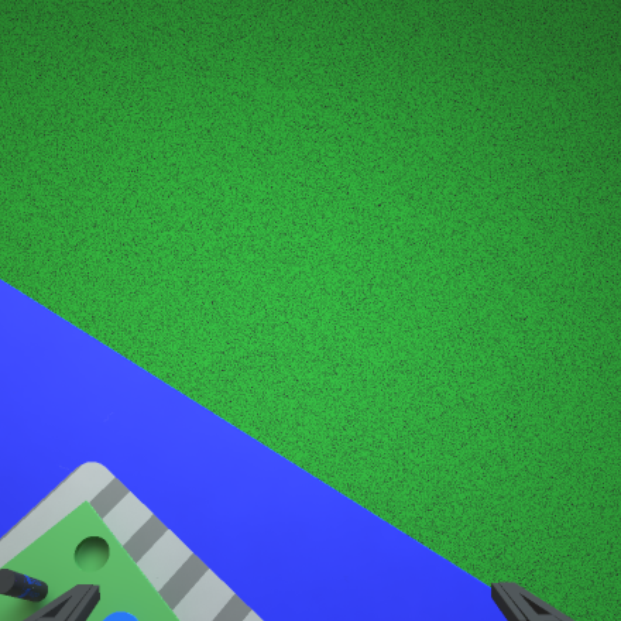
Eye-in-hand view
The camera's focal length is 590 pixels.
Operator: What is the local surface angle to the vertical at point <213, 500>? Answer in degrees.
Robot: 90
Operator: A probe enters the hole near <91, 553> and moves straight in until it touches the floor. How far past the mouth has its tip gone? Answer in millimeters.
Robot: 8
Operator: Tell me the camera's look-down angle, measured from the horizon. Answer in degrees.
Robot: 59
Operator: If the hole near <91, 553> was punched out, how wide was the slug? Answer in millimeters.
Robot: 23
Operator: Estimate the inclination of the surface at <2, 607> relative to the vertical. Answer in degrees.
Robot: 90
